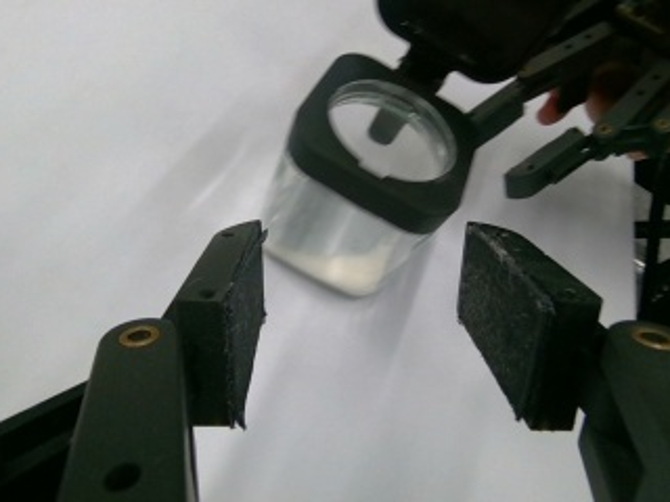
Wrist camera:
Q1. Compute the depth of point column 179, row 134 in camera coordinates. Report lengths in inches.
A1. 9.8

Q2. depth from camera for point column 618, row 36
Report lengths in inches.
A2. 9.1

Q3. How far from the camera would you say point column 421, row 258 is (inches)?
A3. 10.5

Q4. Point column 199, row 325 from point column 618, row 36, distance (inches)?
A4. 10.1

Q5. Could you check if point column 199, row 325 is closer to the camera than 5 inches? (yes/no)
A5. Yes.

